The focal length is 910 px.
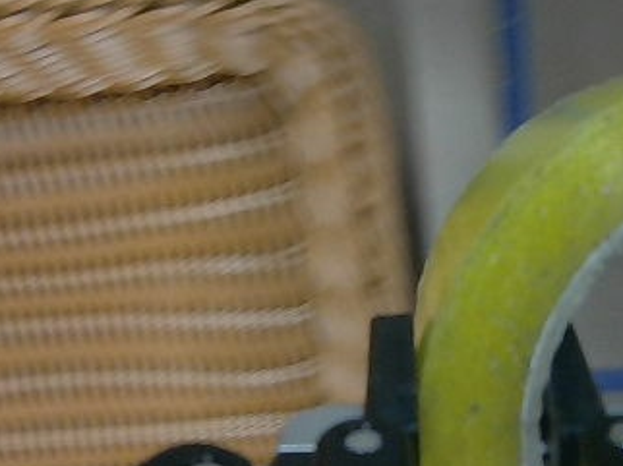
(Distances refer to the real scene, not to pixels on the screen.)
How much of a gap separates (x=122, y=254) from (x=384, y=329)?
23.8 cm

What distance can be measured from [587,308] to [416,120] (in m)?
0.102

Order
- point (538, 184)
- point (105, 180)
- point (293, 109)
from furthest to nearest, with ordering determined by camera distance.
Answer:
point (105, 180)
point (293, 109)
point (538, 184)

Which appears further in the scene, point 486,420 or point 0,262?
point 0,262

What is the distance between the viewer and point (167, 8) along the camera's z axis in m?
0.306

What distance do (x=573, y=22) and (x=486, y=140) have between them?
5.6 cm

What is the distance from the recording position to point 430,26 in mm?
335

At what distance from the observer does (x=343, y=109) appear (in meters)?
0.328

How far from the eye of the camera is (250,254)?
1.189 ft

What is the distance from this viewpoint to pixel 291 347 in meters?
0.373

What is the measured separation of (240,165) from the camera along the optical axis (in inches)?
13.88

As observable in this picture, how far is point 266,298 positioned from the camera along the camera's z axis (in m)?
0.367

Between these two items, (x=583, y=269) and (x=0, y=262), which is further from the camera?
(x=0, y=262)

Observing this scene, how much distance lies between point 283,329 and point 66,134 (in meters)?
0.114

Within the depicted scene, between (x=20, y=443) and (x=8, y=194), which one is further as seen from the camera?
(x=20, y=443)

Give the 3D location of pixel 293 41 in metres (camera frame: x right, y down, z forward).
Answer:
(-0.007, -0.068, 0.317)

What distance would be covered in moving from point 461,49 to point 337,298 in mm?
108

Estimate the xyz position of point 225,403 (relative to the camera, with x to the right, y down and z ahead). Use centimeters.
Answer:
(-3.4, 6.8, 38.1)

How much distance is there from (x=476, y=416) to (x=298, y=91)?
221 millimetres

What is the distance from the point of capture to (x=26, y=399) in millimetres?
392

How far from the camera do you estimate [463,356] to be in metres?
0.125

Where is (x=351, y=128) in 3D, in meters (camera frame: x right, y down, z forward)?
(0.015, -0.038, 0.332)

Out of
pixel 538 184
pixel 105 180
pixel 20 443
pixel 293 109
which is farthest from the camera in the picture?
pixel 20 443
